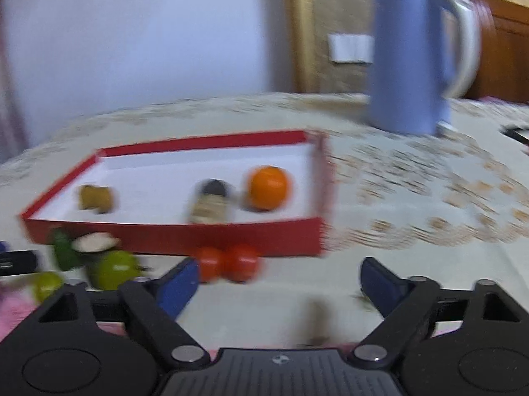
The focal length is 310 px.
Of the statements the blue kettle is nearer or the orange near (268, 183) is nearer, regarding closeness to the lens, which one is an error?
the blue kettle is nearer
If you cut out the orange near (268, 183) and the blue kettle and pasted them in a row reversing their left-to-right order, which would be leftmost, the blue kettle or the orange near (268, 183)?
the blue kettle
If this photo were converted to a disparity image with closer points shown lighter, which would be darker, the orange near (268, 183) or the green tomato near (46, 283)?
the orange
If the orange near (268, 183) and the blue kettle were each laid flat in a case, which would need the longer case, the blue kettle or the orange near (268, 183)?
the blue kettle
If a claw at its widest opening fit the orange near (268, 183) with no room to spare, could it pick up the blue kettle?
no
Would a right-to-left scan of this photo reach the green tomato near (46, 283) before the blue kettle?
no
